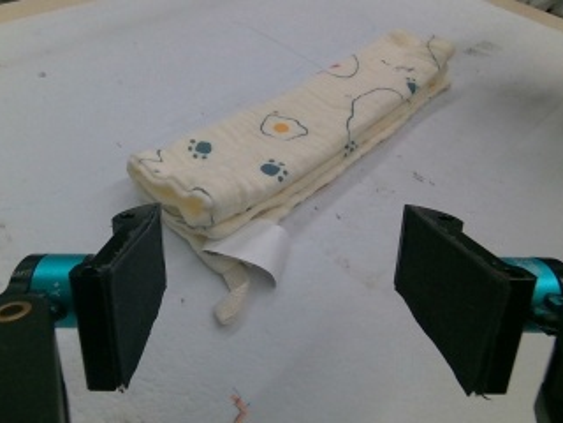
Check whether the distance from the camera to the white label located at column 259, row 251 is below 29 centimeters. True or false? True.
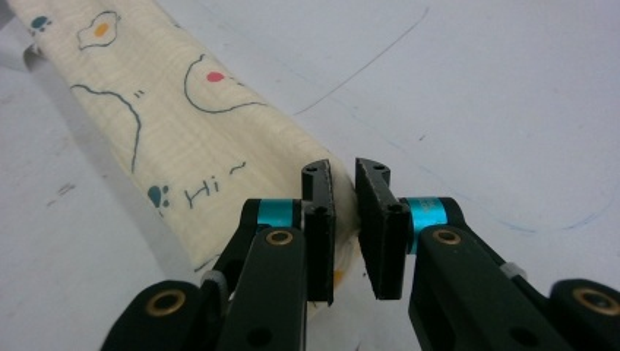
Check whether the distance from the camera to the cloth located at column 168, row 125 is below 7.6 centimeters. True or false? False.
